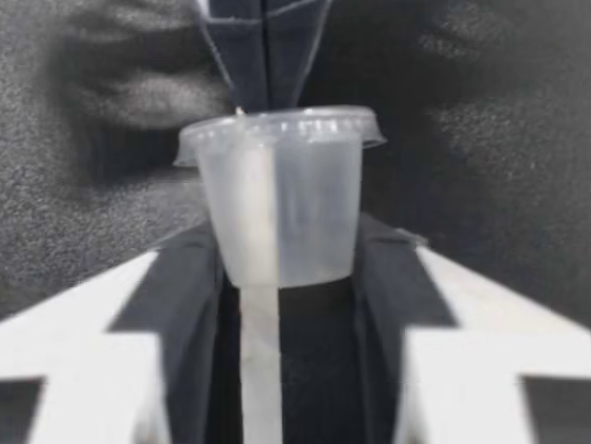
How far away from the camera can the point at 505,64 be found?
16.9 cm

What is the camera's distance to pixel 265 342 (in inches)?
5.86

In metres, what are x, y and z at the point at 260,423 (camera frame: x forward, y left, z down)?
(0.143, 0.008, 0.044)

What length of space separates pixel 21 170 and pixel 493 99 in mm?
117

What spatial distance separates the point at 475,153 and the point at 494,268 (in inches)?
1.13

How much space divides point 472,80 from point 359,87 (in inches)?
1.11

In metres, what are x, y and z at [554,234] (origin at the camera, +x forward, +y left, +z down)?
(0.156, -0.060, 0.003)

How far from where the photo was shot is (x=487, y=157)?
162mm

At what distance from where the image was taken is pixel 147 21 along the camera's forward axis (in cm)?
17.5

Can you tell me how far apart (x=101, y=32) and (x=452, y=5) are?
9.1cm

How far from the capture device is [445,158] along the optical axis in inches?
6.38

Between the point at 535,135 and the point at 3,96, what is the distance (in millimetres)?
133

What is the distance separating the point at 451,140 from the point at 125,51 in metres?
0.086

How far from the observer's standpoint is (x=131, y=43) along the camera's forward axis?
0.174 meters

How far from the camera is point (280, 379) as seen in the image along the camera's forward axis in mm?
147

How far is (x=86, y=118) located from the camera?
16.7cm

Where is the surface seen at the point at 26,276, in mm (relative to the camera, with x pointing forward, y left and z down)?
(156, 63, 13)

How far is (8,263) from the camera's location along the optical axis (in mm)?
157
